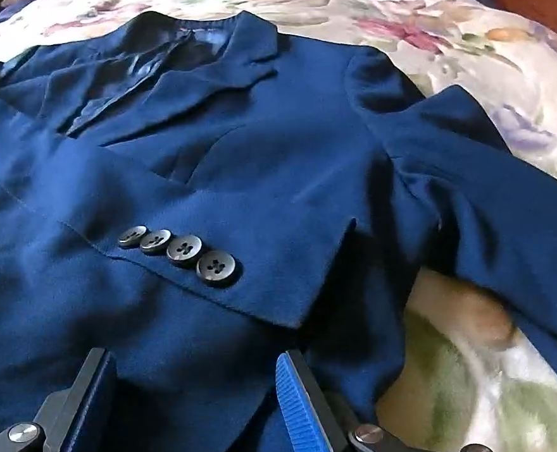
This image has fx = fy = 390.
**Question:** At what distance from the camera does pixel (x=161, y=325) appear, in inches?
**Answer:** 4.8 inches.

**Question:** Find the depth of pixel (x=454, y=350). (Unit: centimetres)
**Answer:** 13.9 centimetres.

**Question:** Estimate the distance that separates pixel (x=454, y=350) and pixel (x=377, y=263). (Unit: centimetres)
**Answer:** 4.8 centimetres.

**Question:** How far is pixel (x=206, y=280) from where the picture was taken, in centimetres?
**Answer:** 12.9 centimetres.

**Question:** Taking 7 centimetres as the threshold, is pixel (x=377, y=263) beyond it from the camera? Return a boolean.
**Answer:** True

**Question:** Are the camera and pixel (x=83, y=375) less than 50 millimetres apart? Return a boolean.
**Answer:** False

